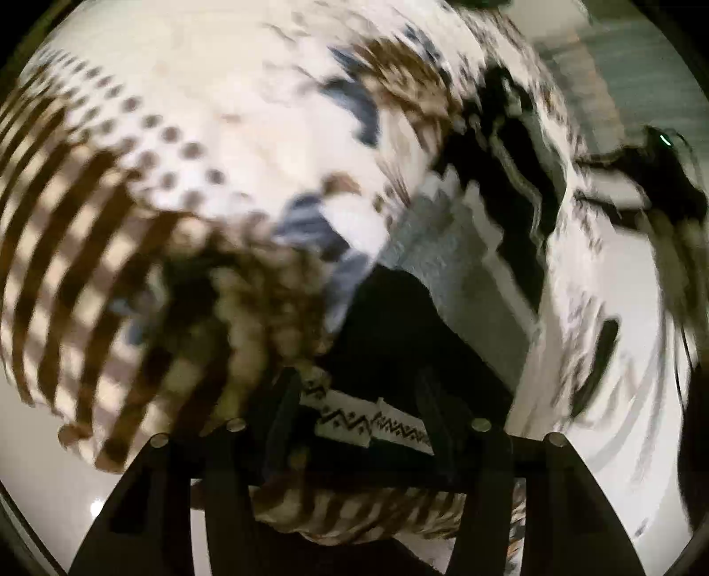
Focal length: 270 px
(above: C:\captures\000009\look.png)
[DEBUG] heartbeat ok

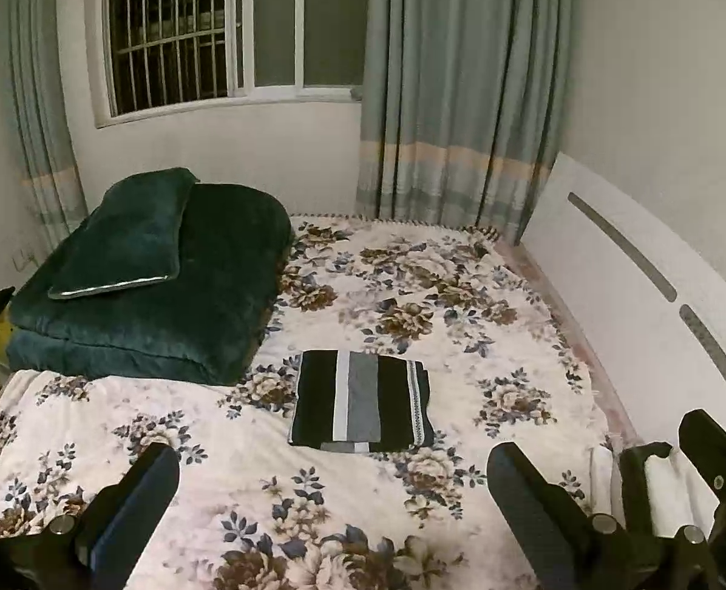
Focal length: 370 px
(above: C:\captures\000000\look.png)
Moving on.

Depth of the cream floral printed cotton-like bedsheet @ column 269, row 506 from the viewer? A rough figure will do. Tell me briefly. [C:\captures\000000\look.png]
Its depth is about 23 in.

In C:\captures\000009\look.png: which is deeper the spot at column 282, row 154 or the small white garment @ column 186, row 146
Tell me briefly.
The spot at column 282, row 154 is more distant.

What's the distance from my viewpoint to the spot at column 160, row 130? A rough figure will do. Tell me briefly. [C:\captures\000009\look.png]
Roughly 3 in from the viewpoint.

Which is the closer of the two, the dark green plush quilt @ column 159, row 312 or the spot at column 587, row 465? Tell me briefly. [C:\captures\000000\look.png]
The spot at column 587, row 465 is closest.

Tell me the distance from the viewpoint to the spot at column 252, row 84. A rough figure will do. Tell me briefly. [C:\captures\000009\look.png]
Around 4 in.

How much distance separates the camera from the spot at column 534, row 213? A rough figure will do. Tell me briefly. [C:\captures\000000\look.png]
The depth is 61 in.

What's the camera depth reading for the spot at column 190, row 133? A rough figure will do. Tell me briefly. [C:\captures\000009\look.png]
The spot at column 190, row 133 sits about 4 in away.

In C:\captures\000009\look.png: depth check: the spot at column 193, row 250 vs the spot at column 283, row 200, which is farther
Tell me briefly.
The farther one is the spot at column 283, row 200.

